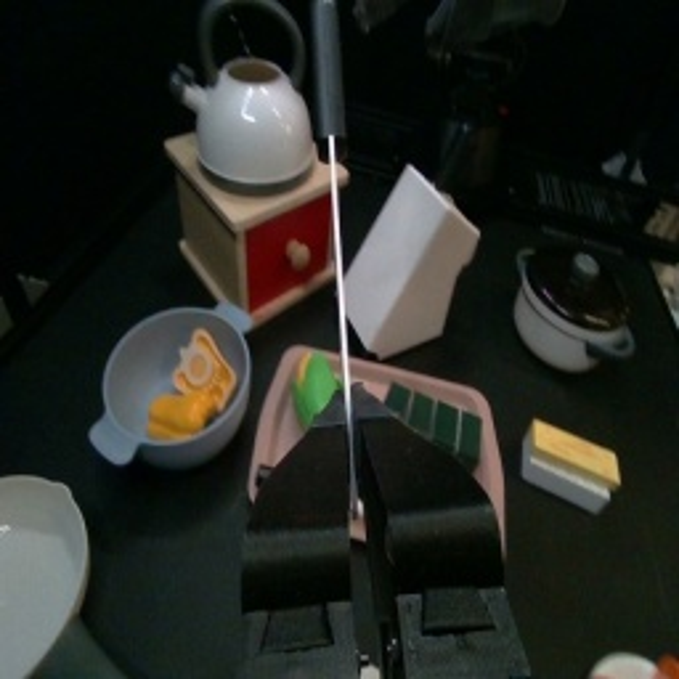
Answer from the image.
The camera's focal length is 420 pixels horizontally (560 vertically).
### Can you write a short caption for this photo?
A black gripper reaches over a dark table set with kitchen items and a pink tray.

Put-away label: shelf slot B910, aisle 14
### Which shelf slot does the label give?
Slot B910

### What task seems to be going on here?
Handling a long-handled utensil

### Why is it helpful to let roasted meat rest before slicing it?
Resting helps the meat keep more of its juices when it is cut.

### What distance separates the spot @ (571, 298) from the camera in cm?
41.0 centimeters

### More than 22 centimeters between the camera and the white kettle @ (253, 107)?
yes

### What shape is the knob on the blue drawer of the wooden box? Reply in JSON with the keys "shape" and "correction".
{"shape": "round", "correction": "The drawer front is red, not blue."}

